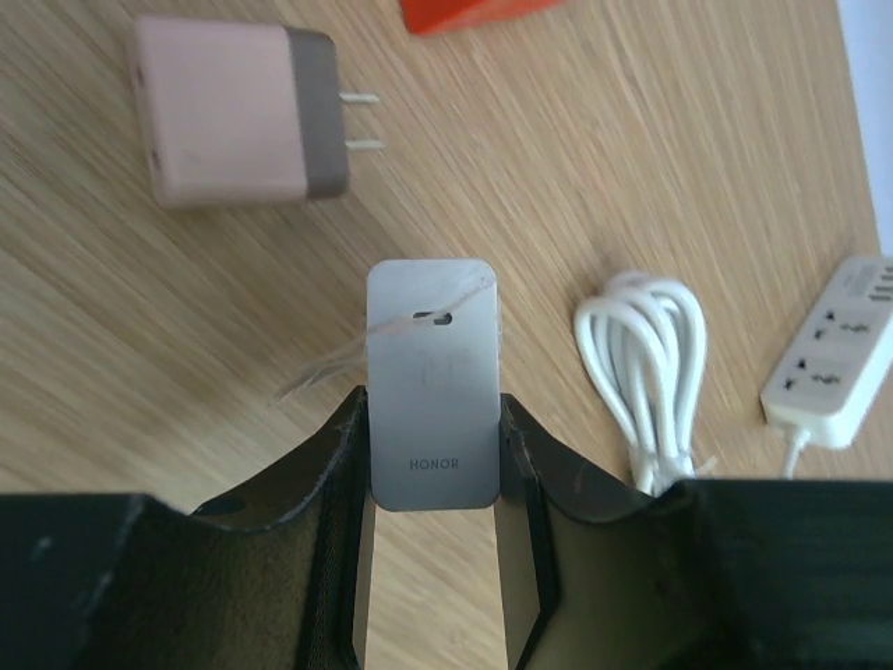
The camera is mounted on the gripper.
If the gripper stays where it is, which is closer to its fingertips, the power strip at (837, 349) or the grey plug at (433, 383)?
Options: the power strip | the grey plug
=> the grey plug
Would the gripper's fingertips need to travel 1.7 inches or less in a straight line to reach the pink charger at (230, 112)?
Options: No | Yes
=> No
